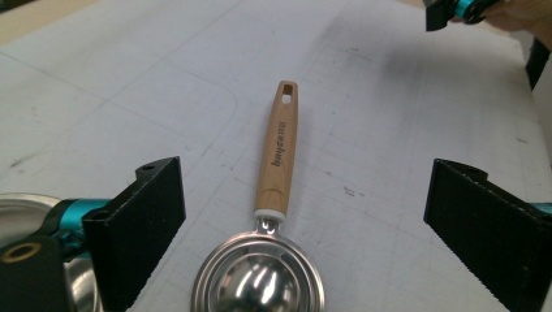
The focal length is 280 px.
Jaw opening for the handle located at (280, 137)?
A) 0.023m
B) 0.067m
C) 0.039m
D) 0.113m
A) 0.023m
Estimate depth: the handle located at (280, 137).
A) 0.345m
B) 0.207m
B) 0.207m
